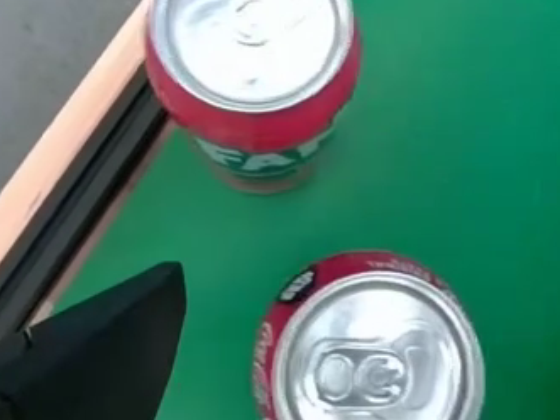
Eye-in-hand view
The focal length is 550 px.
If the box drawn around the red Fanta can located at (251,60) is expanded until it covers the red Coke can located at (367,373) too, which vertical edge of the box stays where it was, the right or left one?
Left.

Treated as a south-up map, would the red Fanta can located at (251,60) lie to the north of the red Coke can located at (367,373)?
No.

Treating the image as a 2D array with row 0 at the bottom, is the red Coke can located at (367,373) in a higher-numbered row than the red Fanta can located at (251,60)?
No.

